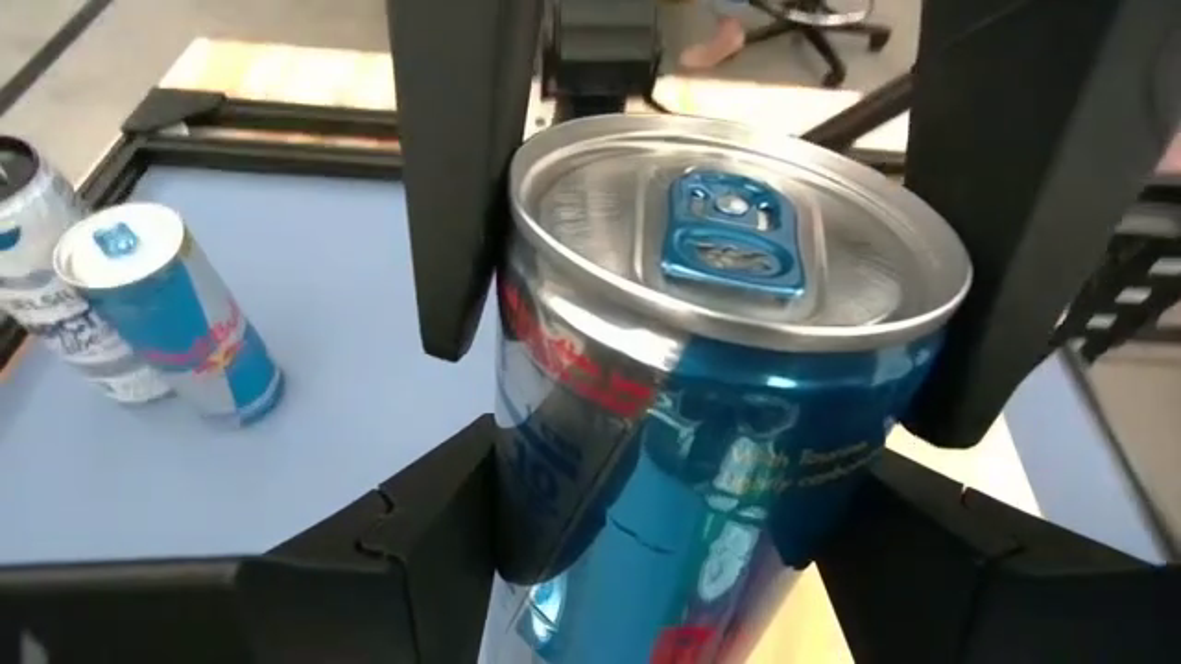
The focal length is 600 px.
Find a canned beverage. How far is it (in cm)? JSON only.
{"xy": [130, 257], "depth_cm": 26.8}
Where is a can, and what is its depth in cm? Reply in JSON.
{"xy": [43, 205], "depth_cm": 27.4}
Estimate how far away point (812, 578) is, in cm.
28.6
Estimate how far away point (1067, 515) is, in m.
0.36
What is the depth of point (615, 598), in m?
0.08
